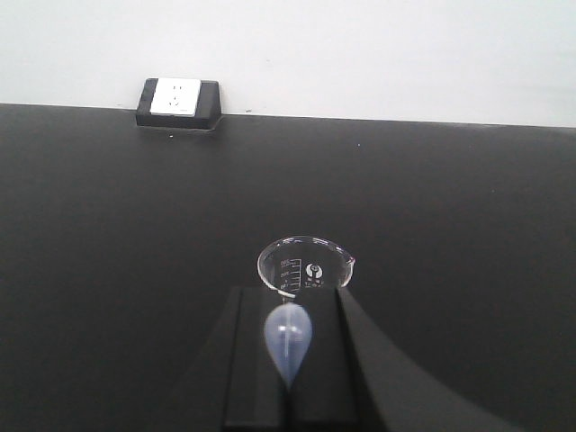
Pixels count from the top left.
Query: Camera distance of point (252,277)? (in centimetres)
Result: 47.1 cm
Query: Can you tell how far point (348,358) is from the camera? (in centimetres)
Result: 9.0 cm
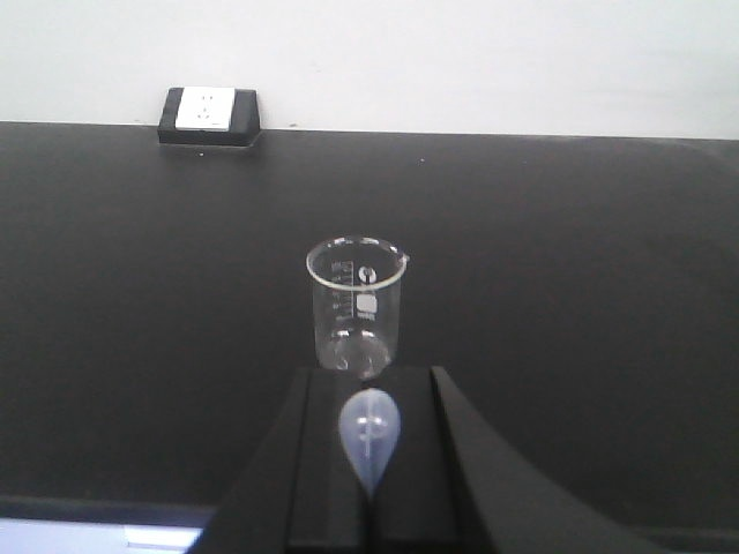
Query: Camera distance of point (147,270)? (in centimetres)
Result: 58.5 cm
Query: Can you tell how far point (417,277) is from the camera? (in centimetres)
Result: 57.5 cm
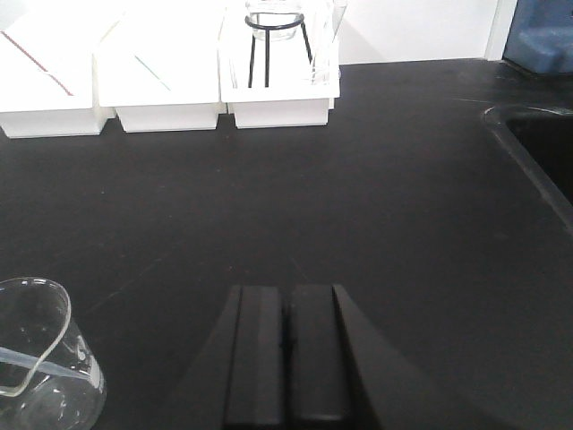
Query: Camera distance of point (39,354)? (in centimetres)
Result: 30.1 cm
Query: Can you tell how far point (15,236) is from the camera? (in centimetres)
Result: 45.4 cm
